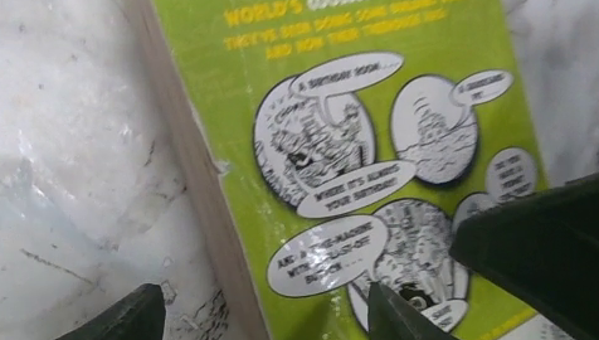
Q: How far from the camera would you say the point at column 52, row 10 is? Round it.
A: Roughly 6 in
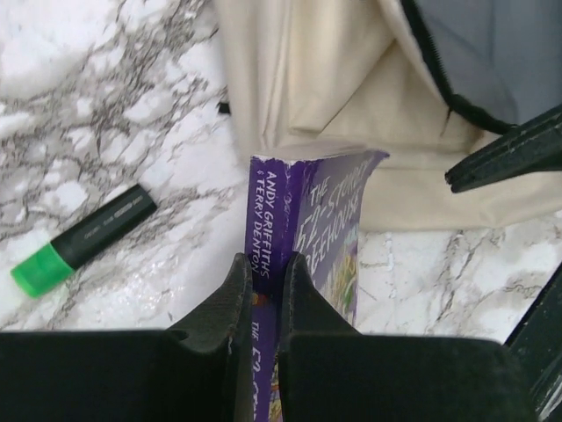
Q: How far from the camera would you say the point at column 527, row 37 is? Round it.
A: Roughly 14 in
